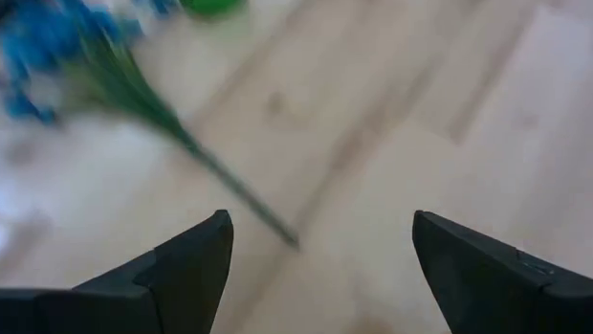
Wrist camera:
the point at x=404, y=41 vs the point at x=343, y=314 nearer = point at x=343, y=314
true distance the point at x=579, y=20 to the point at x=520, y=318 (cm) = 29.9
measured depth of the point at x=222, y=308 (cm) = 18.2
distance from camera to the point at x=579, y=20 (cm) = 24.8
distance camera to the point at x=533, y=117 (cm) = 21.7
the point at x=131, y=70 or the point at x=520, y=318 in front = point at x=520, y=318
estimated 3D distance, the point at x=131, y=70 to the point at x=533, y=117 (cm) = 30.1
